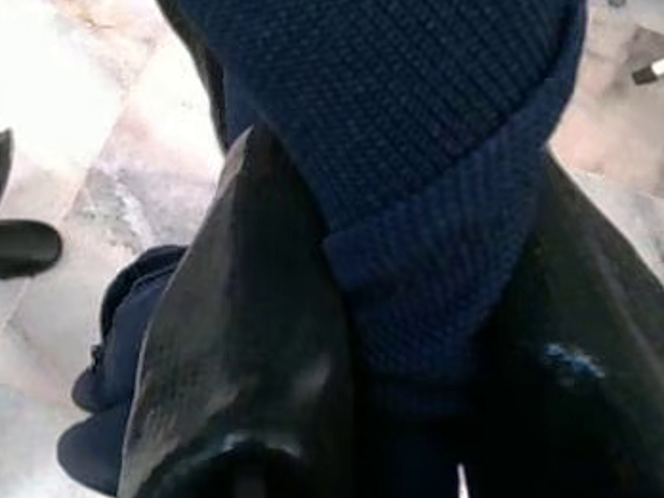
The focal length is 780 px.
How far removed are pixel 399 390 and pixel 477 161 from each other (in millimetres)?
20

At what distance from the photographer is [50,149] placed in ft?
2.953

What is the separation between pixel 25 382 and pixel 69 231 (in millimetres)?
174

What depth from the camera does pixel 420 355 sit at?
6.2cm

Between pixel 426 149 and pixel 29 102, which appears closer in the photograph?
pixel 426 149

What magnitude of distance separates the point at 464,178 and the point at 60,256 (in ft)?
2.833

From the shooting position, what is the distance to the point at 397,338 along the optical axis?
0.203 ft

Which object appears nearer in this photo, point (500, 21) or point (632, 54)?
point (500, 21)

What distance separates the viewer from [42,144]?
90.0 cm

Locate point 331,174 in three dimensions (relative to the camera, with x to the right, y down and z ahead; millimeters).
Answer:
(0, -6, 61)

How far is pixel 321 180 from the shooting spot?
0.062 metres

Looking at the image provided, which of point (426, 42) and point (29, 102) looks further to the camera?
point (29, 102)

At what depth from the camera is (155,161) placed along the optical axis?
0.934 meters

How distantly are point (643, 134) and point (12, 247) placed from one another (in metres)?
0.861

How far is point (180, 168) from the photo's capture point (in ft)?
3.079

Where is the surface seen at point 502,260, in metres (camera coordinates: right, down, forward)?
(0.013, 0.001, 0.061)

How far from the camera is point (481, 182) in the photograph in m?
0.058

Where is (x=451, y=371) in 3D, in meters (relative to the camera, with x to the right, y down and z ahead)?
(0.009, 0.010, 0.063)

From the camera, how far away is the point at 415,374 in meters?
0.063

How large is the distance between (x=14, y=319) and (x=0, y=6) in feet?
1.304

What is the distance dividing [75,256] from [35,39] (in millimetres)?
287
